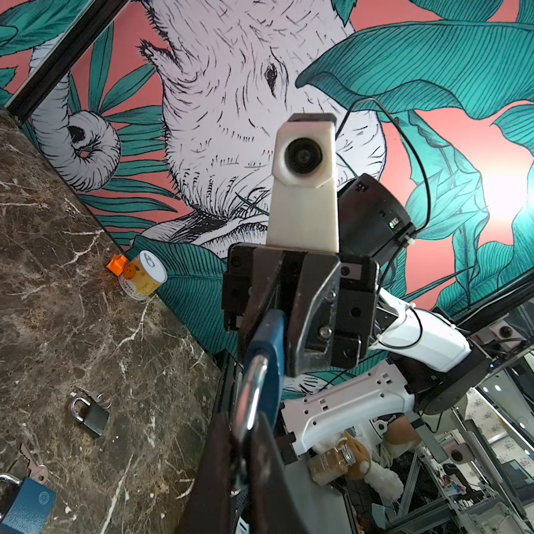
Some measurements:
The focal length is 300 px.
Looking down from my wrist, is the blue padlock at (24, 506) off to my left? yes
What's the depth of the blue padlock at (24, 506) in this frame (centimetres)? 26.9 cm
From the wrist camera's point of view, how high or low is the blue padlock at (24, 506) relative to the gripper's aim (centimetres)? down 22.0 cm
